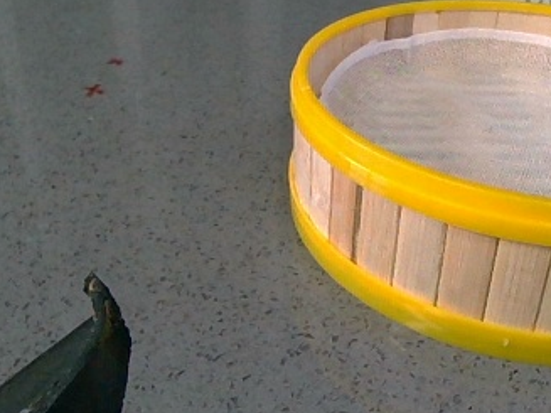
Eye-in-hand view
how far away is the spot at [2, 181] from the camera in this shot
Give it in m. 0.343 meters.
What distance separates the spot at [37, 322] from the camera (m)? 0.258 meters.
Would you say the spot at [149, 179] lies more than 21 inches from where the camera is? No.
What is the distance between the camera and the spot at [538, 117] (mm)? 333 millimeters.
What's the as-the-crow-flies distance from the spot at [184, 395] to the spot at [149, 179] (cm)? 14.3 centimeters.
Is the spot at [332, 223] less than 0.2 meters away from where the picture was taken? No.
